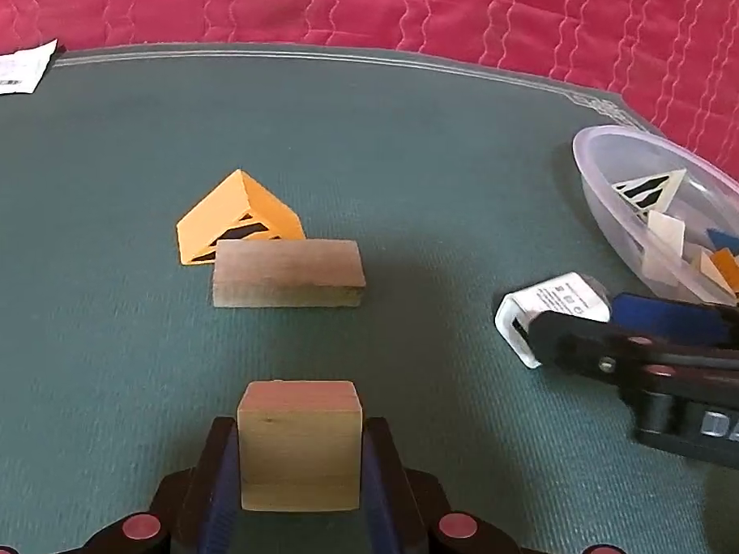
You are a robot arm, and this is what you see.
To push the small wooden cube at (299, 432) closer to the white paper slip at (6, 74), which way in the camera image should the gripper shove it, left or right?
=> Left
Measuring in pixels up from the bottom edge of the photo, is the longer wooden block at (258, 274) at a greater height than the white paper slip at (6, 74)?
=> No
Which side of the white paper slip at (6, 74), right or left in the camera view, faces away from the longer wooden block at (258, 274)?
=> Left
Moving your eyes downward from the top of the picture, which do you hit first: the small wooden cube at (299, 432) or the white paper slip at (6, 74)?
=> The white paper slip
If the two were slid sideways, each keeping its distance from the camera, until they overlapped in the picture, which of the small wooden cube at (299, 432) or the white paper slip at (6, 74) would be partly hidden?
=> The white paper slip
With y growing downward, would a filter keeping objects whose y is smaller than the y of the small wooden cube at (299, 432) keep the longer wooden block at (258, 274)?
=> Yes
